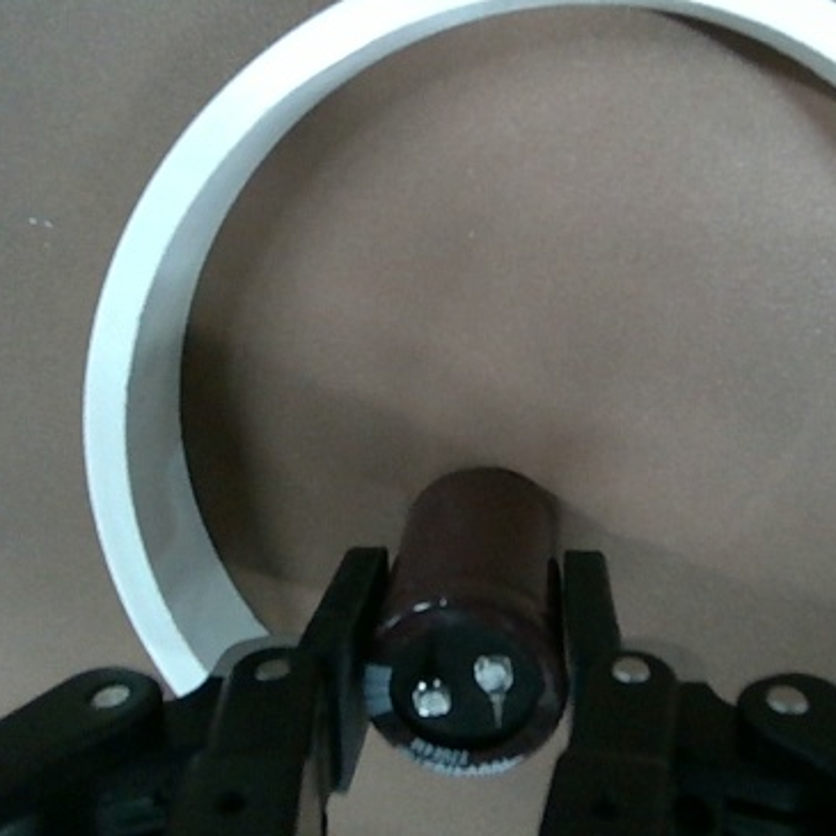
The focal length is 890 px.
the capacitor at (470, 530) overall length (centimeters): 5
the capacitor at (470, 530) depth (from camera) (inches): 6
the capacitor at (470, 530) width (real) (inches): 1
